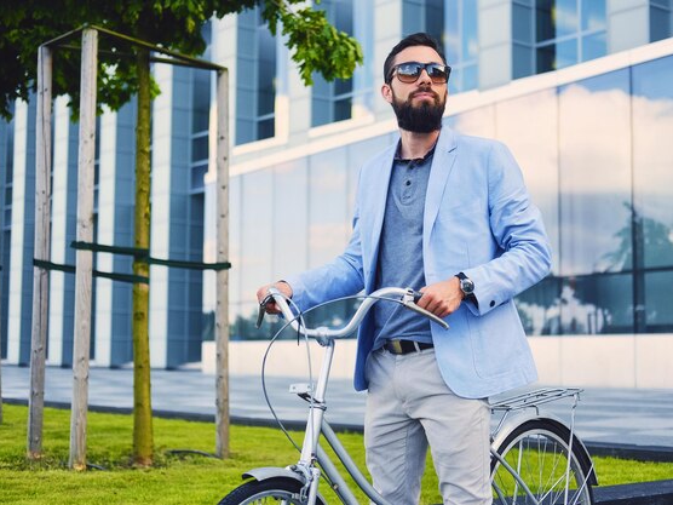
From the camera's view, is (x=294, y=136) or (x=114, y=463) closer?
(x=114, y=463)

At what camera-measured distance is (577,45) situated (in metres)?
24.1

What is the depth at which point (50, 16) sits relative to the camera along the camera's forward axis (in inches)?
333

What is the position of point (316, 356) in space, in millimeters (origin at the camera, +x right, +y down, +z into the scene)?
(-578, 3012, 29452)

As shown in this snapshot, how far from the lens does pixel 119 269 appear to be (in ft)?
132

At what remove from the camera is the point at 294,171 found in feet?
104

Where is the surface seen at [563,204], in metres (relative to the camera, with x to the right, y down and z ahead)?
(5.19, -1.11, 23.27)

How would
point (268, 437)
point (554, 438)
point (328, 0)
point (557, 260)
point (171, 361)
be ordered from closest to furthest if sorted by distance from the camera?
1. point (554, 438)
2. point (268, 437)
3. point (557, 260)
4. point (328, 0)
5. point (171, 361)

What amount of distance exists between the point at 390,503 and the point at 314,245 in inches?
1088

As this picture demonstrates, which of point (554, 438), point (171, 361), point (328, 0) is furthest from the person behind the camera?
point (171, 361)

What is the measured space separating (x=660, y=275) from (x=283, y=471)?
19365 millimetres

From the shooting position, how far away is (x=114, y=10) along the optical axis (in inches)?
341

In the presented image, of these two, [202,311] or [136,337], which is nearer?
[136,337]

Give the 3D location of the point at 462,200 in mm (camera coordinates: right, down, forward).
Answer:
(427, -176, 3440)

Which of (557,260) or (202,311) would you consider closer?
(557,260)

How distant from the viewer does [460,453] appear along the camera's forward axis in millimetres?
3362

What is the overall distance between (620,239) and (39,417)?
16.4 metres

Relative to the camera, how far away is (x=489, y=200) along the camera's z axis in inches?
137

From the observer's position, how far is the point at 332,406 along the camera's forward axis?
52.1 feet

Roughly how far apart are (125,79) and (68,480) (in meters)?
4.73

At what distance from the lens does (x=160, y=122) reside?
3777 cm

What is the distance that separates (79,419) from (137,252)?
1.37m

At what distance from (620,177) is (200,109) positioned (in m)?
19.8
